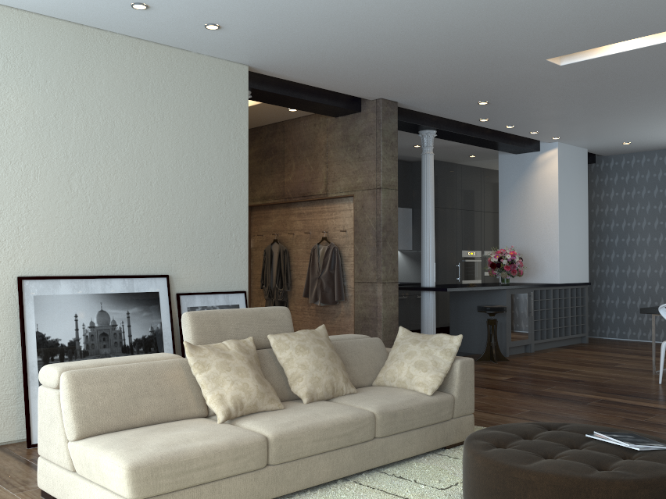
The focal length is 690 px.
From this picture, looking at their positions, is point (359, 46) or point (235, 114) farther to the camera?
point (235, 114)

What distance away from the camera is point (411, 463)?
4.19m

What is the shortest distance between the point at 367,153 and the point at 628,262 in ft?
19.1

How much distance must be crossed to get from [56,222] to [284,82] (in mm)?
2840

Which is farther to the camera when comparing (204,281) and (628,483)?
(204,281)

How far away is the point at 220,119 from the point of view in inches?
234

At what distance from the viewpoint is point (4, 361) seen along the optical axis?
4652 millimetres

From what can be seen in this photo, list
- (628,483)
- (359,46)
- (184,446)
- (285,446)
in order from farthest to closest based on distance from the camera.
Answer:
1. (359,46)
2. (285,446)
3. (184,446)
4. (628,483)

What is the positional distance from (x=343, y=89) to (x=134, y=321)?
3.25 meters

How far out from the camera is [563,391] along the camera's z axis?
21.9ft

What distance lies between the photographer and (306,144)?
8.24 m

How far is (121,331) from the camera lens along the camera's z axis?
16.9ft

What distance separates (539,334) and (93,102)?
699 centimetres

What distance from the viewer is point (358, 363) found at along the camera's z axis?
4.71 meters

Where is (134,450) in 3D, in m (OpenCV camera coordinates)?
(-0.88, 0.90, 3.07)

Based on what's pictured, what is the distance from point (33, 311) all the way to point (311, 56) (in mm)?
3048

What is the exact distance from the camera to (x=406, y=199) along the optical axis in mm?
11896

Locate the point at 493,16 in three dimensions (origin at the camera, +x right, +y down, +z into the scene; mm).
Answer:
(1152, -1672, 5006)

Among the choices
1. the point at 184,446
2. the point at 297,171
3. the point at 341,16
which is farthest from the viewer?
the point at 297,171

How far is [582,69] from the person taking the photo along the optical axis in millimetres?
6397

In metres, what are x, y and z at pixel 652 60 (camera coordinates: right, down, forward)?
(2.78, -1.65, 6.12)

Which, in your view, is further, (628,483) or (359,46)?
(359,46)

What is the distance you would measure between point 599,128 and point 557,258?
1.98 metres
